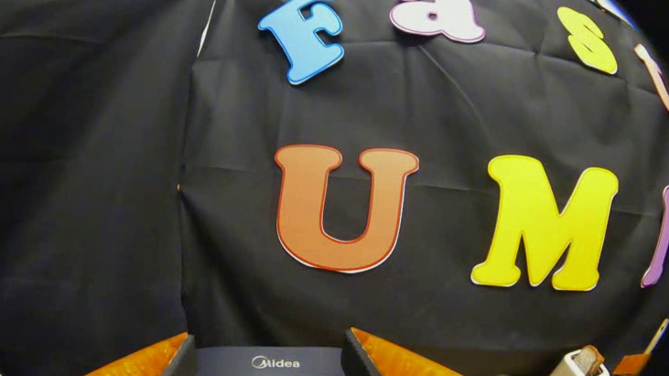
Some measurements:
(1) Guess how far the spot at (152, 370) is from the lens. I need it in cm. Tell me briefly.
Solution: The spot at (152, 370) is at a depth of 7.8 centimeters.
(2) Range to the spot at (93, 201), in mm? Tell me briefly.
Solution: The spot at (93, 201) has a depth from the camera of 515 millimeters.
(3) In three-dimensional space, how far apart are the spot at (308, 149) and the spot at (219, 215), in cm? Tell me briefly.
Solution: The estimated distance from the spot at (219, 215) to the spot at (308, 149) is 28.7 centimeters.
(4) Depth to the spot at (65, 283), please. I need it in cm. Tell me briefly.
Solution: The camera is separated from the spot at (65, 283) by 43.7 centimeters.
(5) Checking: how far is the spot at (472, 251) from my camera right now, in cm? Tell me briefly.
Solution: The spot at (472, 251) appears at a camera distance of 51.1 centimeters.
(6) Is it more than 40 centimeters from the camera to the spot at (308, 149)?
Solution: Yes.
